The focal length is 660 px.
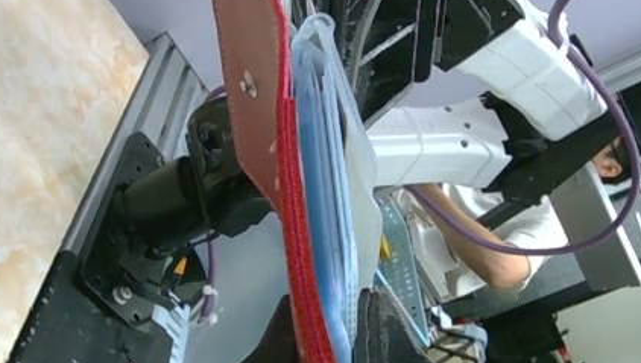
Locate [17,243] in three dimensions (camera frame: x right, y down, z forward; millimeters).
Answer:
(-186, 39, 408)

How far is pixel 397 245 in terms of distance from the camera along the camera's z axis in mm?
1064

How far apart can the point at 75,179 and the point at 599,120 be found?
0.408m

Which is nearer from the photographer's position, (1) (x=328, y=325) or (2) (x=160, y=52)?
(1) (x=328, y=325)

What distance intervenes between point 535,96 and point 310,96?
38.6cm

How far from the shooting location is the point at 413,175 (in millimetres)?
520

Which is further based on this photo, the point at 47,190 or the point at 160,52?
the point at 160,52

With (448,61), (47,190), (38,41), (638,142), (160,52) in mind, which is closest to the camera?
(448,61)

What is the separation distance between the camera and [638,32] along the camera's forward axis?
0.778 meters

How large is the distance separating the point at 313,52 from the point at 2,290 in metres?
0.320

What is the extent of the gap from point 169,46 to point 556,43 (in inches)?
18.11

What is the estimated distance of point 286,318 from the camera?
12.7cm

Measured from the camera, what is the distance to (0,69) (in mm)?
472

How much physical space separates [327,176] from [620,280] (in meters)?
1.015

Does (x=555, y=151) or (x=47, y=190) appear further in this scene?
(x=555, y=151)

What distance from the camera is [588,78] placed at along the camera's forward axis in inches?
19.44

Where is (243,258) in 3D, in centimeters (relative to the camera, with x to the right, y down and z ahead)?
(-8.1, 8.3, 69.8)

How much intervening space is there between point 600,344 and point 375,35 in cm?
510.4

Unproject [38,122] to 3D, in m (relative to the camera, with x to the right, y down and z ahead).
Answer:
(-0.204, -0.042, 0.485)

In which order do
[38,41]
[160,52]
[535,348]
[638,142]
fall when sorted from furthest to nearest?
[535,348]
[638,142]
[160,52]
[38,41]

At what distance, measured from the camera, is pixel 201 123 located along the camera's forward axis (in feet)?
1.567

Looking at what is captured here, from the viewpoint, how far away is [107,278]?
45.8cm

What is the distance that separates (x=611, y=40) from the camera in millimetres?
782
